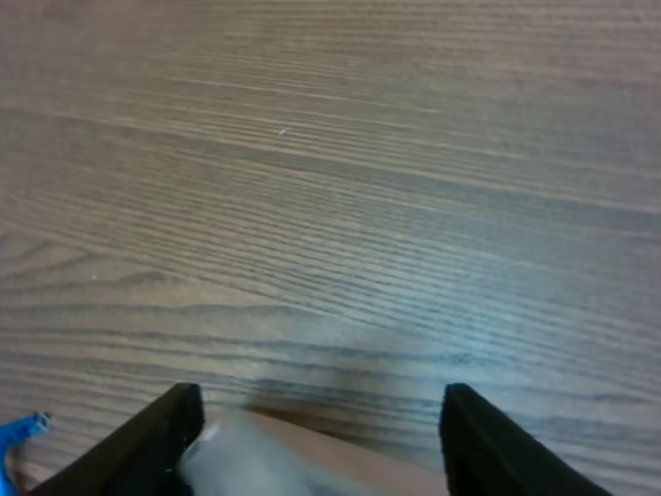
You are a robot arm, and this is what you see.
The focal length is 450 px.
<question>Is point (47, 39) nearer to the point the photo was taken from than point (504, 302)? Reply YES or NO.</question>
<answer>NO.</answer>
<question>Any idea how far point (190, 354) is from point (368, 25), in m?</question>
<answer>0.243</answer>
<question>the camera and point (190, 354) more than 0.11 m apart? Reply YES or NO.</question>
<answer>YES.</answer>
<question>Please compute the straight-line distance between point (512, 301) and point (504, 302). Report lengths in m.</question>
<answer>0.004</answer>
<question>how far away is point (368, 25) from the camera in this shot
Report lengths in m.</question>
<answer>0.306</answer>
